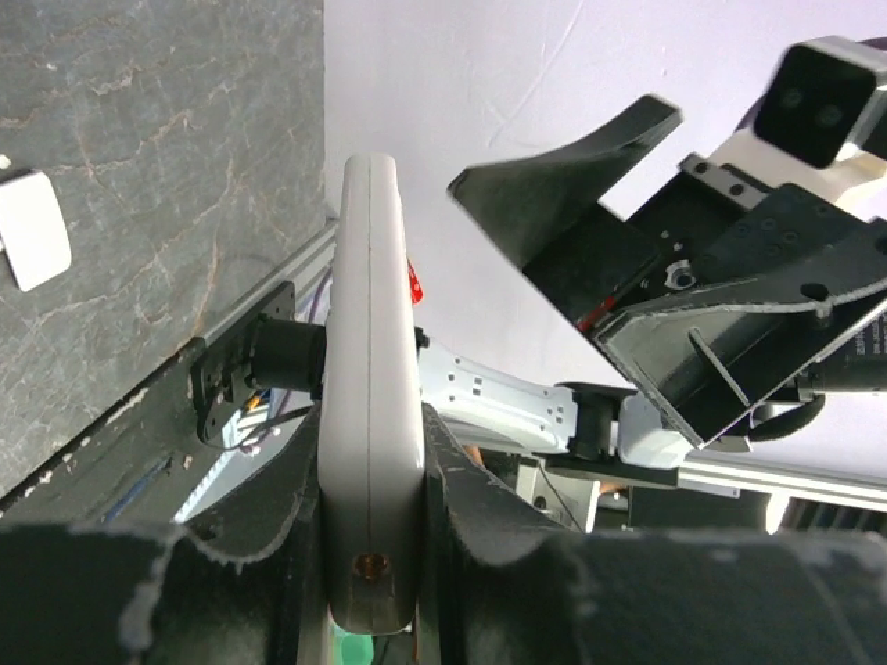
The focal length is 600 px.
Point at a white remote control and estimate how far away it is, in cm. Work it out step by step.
Pixel: (370, 333)
Edges: (323, 394), (417, 394)
Apparent size = 417 - 323 = 94 px
Real size ≈ 1.6 cm
Distance from the camera = focal length · real size / apparent size = 600 · 1.6 / 94 = 10.2 cm
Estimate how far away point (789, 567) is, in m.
0.033
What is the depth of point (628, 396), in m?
0.592
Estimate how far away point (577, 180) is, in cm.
26.0
